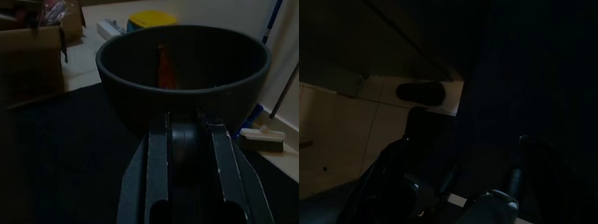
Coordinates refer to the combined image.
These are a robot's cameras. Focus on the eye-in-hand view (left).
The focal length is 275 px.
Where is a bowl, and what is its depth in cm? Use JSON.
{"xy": [184, 72], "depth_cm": 19.5}
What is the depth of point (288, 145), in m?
1.154
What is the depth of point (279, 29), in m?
1.050
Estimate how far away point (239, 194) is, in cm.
6.7
